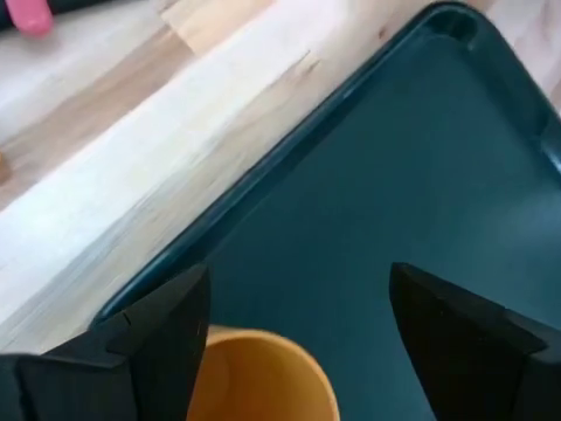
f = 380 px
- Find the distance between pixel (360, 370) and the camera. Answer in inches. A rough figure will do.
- approximately 10 in
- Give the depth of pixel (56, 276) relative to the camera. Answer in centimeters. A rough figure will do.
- approximately 20 cm
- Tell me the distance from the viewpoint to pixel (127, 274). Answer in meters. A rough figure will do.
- approximately 0.22 m
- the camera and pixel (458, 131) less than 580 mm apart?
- yes
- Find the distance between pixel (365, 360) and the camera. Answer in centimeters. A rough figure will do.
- approximately 27 cm
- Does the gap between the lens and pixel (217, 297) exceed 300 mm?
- no
